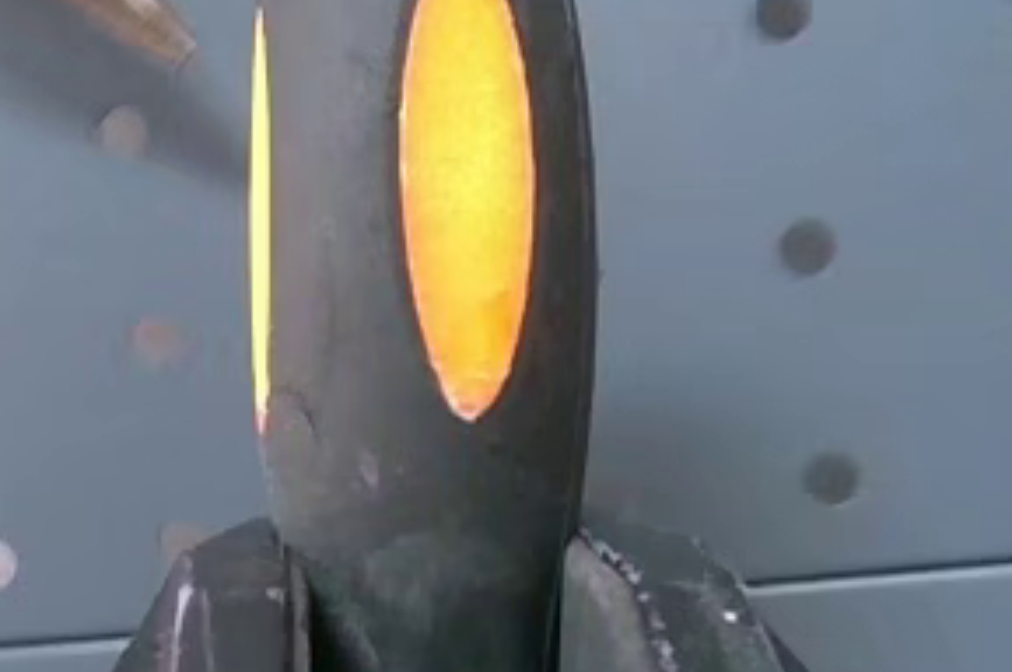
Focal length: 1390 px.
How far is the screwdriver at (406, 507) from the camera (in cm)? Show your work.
Physical span ~ 1.9 cm
Opposite edges: (274, 507), (576, 507)
Span in pixels = 576 - 274 = 302 px
Distance = focal length * physical span / span in pixels = 1390 * 1.9 / 302 = 8.7 cm
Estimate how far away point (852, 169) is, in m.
0.161
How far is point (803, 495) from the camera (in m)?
0.166
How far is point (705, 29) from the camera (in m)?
0.162
